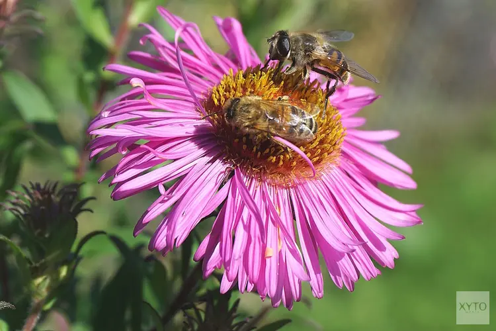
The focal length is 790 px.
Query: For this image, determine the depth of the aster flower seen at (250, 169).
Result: Roughly 10.9 centimetres.
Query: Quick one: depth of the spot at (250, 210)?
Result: Roughly 9.8 centimetres.
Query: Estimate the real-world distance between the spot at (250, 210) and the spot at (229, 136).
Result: Roughly 1.5 centimetres.
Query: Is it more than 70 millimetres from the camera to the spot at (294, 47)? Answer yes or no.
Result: Yes.
